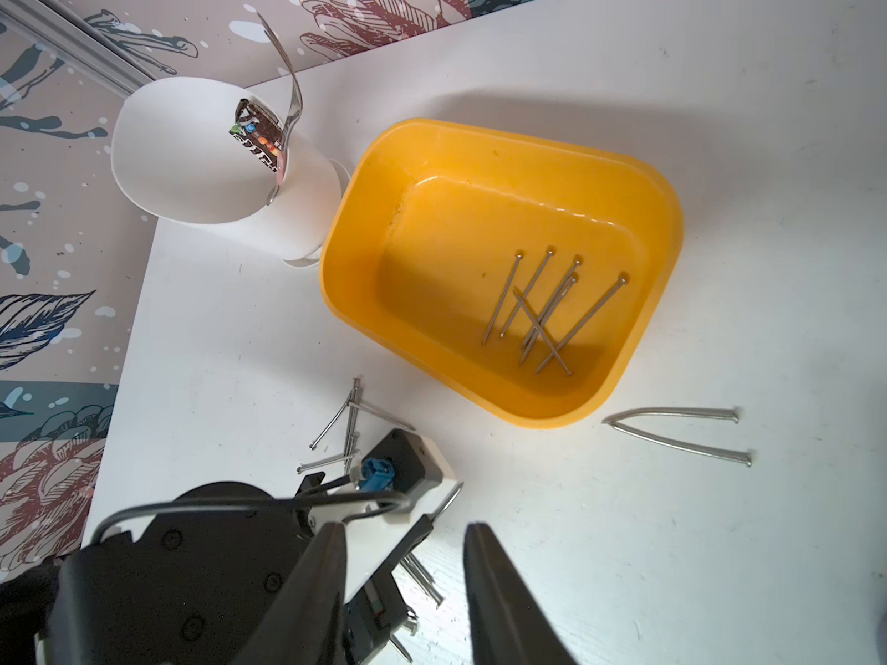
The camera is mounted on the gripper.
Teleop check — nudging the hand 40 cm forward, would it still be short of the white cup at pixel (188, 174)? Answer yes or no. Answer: no
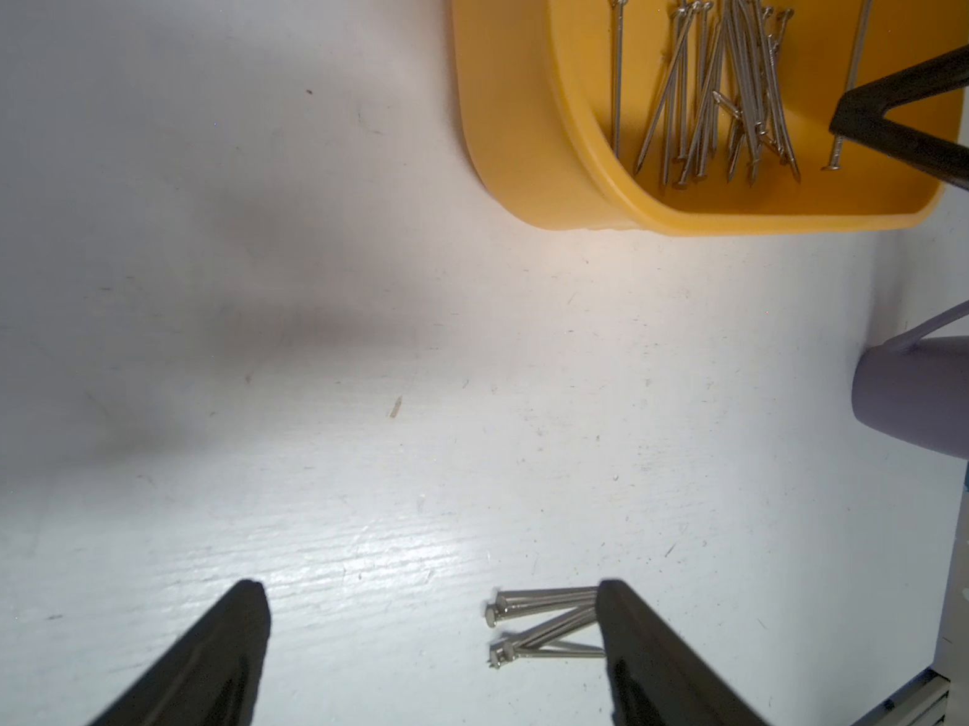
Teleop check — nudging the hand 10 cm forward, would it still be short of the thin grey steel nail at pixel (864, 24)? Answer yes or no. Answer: yes
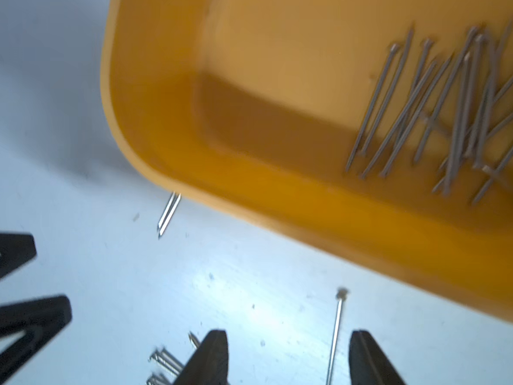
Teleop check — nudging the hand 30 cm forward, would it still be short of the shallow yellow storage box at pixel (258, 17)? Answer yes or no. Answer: no
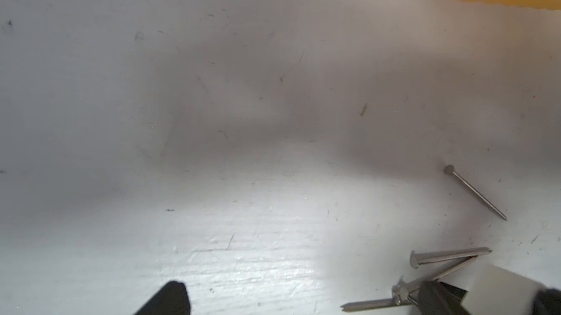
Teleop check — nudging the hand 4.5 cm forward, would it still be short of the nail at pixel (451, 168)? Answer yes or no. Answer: yes
